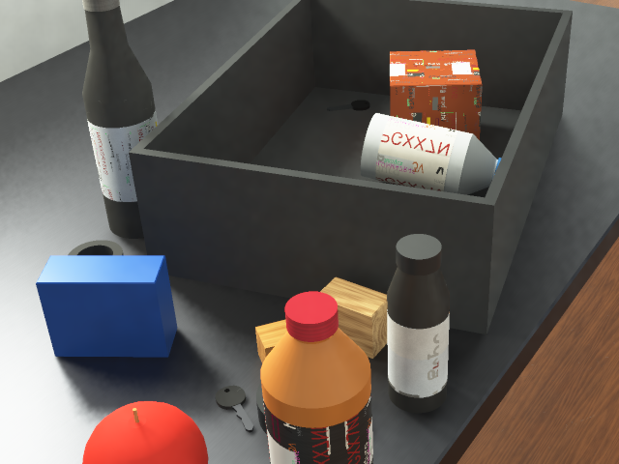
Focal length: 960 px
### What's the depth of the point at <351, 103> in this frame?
109.4 cm

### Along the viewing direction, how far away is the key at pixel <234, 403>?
69.8 cm

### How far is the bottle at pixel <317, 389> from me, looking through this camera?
54.1 cm

